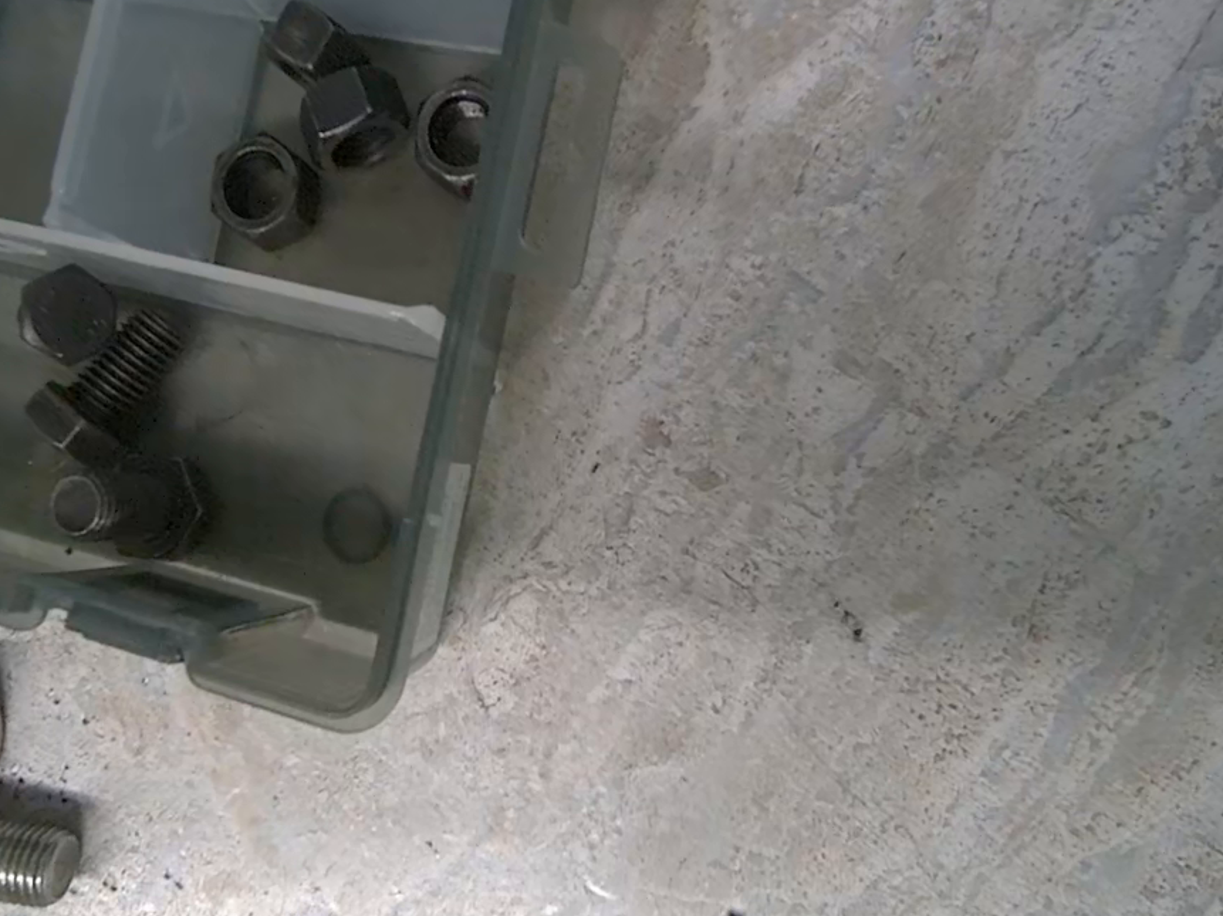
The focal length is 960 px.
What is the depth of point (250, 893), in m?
0.213
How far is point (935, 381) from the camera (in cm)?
19.5
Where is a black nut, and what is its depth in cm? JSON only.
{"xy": [354, 110], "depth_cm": 19.7}
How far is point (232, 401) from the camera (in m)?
0.221
